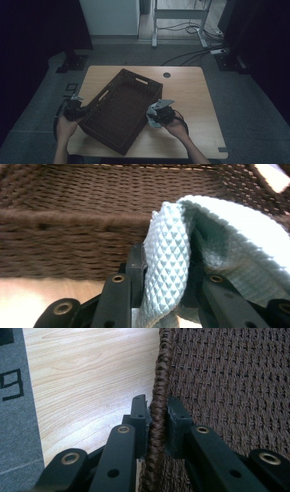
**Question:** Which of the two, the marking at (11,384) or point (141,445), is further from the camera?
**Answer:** The marking at (11,384)

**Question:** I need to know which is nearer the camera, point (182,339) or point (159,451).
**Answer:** Point (159,451)

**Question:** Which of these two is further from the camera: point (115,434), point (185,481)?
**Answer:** Point (185,481)

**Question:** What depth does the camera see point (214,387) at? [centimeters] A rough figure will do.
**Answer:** 21cm

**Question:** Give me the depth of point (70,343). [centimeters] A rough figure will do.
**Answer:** 23cm

